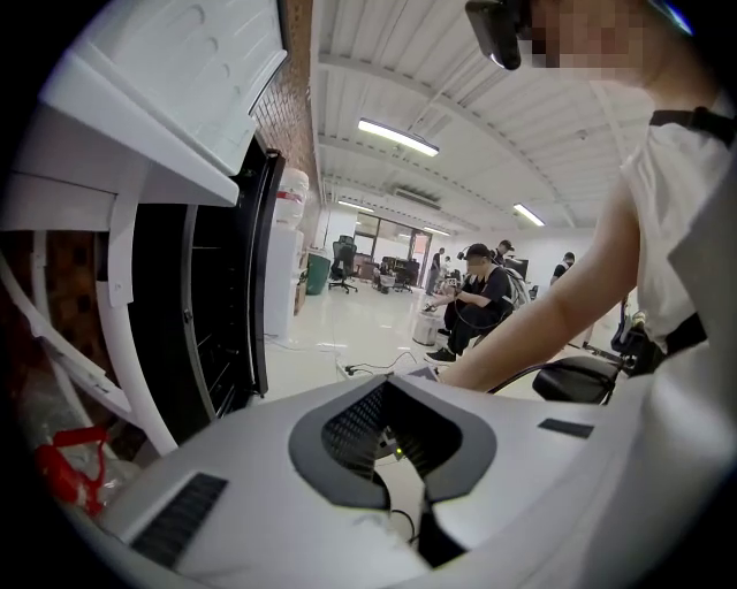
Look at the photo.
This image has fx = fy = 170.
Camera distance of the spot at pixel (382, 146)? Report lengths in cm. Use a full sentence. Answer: The z-distance from the camera to the spot at pixel (382, 146) is 256.7 centimeters.
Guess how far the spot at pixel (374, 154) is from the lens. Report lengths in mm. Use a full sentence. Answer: From where the picture was taken, the spot at pixel (374, 154) is about 2720 millimeters away.
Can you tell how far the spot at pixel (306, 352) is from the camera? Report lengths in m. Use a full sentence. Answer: Looking through the camera, the spot at pixel (306, 352) is about 1.233 meters away.
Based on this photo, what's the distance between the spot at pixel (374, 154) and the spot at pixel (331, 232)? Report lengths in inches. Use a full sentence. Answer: The straight-line distance between the spot at pixel (374, 154) and the spot at pixel (331, 232) is 90.2 inches.
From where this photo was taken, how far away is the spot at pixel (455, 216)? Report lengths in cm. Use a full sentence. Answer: From the viewpoint of this photo, the spot at pixel (455, 216) is 449.4 centimeters away.
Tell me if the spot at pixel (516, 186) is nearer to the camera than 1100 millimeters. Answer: No.
